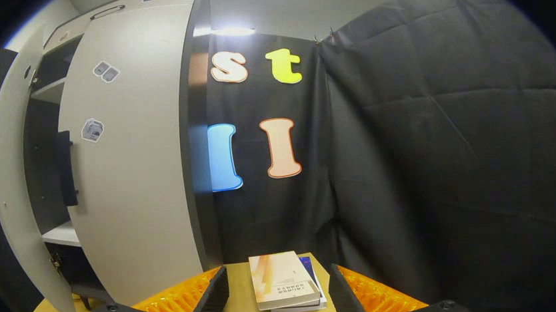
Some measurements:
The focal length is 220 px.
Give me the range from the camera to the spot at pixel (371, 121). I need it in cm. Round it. Estimated at 83cm.
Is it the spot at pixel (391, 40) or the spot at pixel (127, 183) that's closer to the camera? The spot at pixel (127, 183) is closer.
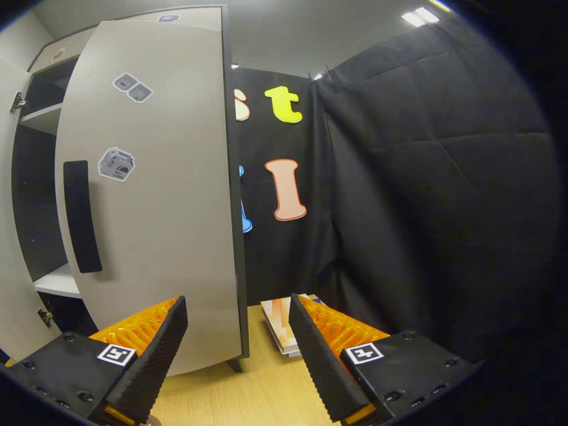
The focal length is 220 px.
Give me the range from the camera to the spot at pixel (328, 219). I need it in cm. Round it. Estimated at 111cm.
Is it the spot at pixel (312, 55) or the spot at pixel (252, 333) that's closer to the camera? The spot at pixel (252, 333) is closer.
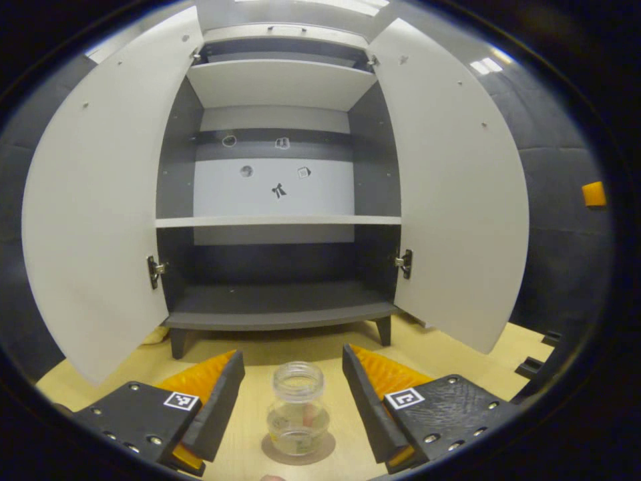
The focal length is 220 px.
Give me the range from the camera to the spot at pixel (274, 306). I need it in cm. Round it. Estimated at 45cm.
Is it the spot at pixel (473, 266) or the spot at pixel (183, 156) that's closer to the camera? The spot at pixel (473, 266) is closer.
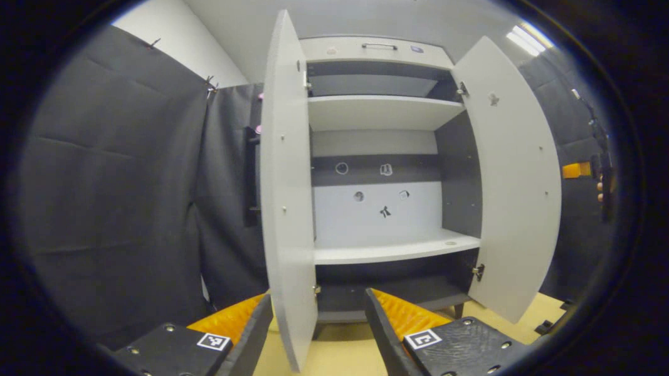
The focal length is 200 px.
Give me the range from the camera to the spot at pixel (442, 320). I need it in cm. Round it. Estimated at 8cm.
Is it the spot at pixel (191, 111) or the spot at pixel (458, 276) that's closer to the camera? The spot at pixel (458, 276) is closer.
